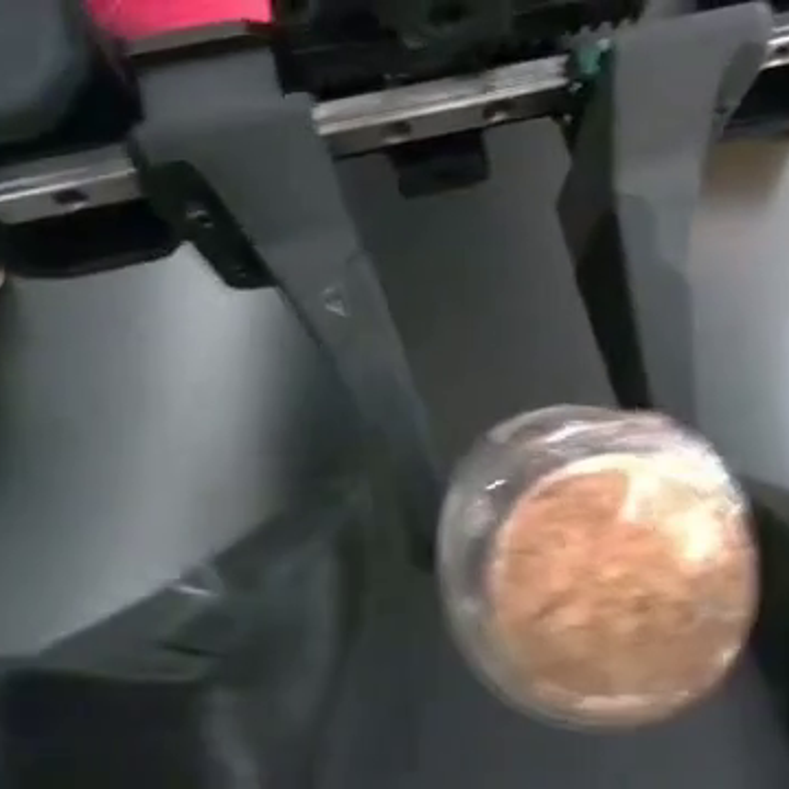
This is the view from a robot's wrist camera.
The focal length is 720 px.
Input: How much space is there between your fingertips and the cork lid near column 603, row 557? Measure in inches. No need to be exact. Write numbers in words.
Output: one inch
